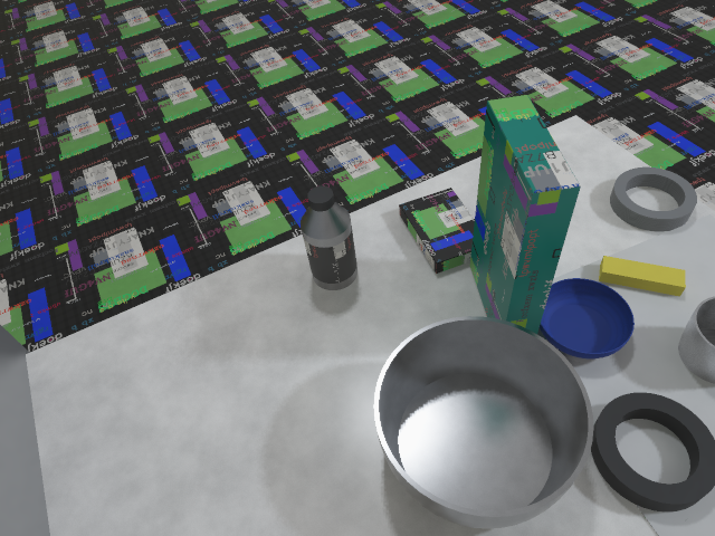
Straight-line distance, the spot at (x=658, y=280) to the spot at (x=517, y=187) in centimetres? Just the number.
30

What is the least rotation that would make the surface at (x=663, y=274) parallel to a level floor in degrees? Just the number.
0

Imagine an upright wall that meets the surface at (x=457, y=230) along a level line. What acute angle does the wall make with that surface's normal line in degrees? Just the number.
0

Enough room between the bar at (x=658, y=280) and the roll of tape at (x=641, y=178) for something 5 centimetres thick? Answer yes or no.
yes

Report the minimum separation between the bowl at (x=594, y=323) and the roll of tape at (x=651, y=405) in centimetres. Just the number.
5

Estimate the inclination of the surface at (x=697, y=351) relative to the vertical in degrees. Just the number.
3

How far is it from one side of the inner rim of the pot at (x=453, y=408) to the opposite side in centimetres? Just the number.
19

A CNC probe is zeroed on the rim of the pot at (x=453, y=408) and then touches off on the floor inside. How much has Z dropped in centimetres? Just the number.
9

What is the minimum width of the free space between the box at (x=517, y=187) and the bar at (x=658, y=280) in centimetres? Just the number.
11

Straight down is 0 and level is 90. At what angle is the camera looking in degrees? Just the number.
40

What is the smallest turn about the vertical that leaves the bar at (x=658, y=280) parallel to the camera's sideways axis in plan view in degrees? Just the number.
19

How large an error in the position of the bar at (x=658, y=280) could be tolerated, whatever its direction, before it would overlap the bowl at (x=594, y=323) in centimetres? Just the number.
3

